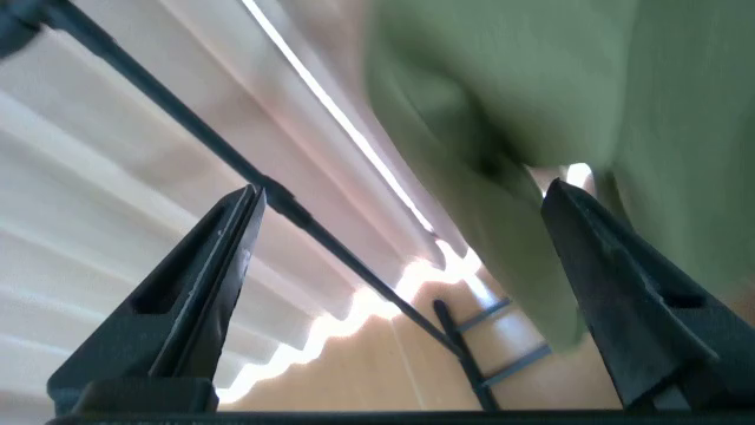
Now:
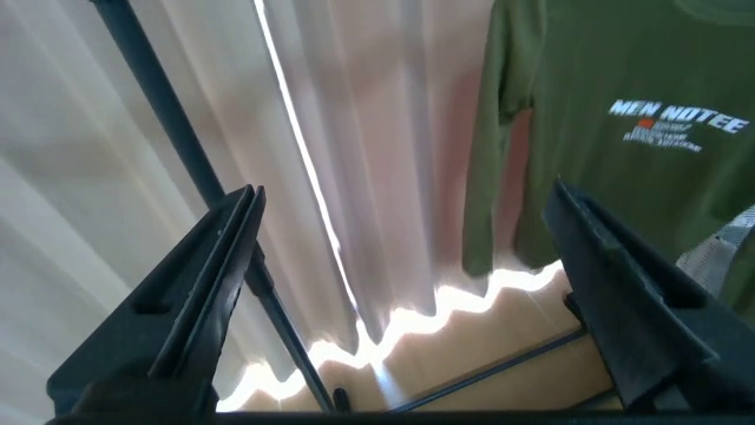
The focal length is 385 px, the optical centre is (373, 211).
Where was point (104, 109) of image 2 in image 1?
[170, 122]
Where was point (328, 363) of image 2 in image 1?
[425, 282]
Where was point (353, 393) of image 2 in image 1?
[450, 302]
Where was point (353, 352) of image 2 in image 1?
[442, 268]
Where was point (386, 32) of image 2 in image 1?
out of view
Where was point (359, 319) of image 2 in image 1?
[439, 240]
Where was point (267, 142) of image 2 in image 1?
[296, 107]
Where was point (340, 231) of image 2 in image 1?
[389, 165]
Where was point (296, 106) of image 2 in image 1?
[307, 69]
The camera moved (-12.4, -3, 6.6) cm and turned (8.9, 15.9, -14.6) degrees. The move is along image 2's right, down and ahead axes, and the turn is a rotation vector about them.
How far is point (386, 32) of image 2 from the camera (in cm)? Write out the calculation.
Same point in image 1: out of view, so can't triangulate
Depth by eye ≈ 55.0 cm
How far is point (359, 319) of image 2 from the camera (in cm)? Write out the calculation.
Same point in image 1: (439, 240)
Lens distortion: small
Corrected for the turn = (439, 240) rotated by (-8.9, -15.9, 14.6) degrees = (315, 303)
Parallax in x = 315 − 359 = -44 px
Pixels from centre = 315 − 373 = -58 px
Depth = (focal length × move right − pixels from centre × move ahead) ÷ parallax = (385 × (-12.4) − (-58) × 6.6) ÷ (-44) = (-4774 − (-382.8)) ÷ (-44) = -4391.2 ÷ (-44) = 99.8 cm
